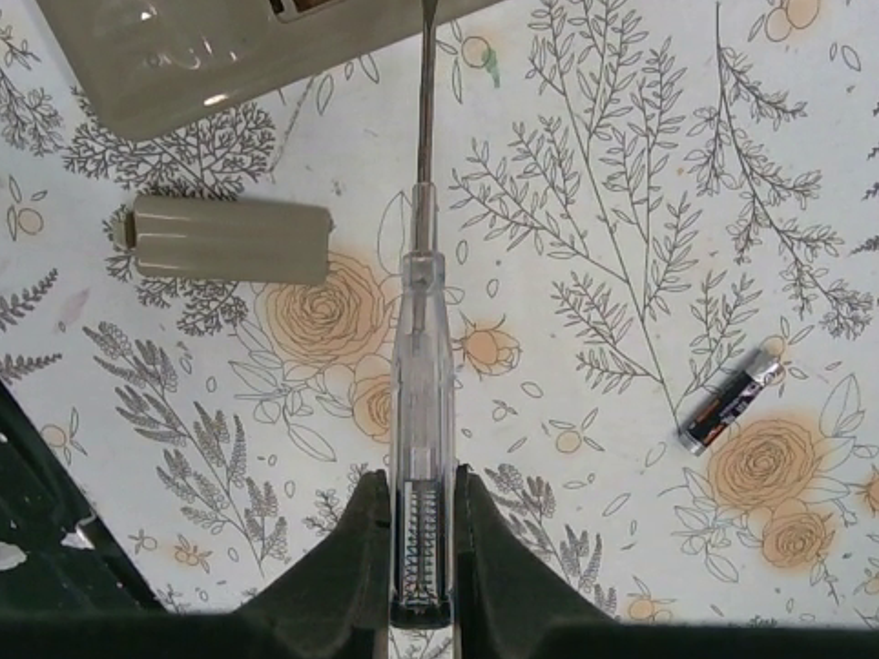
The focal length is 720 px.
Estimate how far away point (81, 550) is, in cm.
26.6
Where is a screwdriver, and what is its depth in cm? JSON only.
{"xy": [423, 364], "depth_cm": 13.5}
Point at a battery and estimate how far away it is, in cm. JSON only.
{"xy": [723, 409], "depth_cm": 24.6}
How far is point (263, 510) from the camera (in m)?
0.26
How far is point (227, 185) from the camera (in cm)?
21.0
